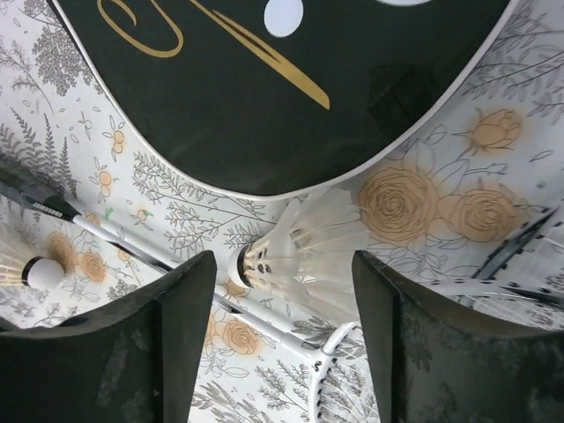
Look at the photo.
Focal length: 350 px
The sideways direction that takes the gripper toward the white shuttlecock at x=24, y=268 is left.
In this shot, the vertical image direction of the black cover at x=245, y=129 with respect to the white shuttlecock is up.
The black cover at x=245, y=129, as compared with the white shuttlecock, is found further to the right in the image.
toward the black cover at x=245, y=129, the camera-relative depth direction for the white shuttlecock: closer
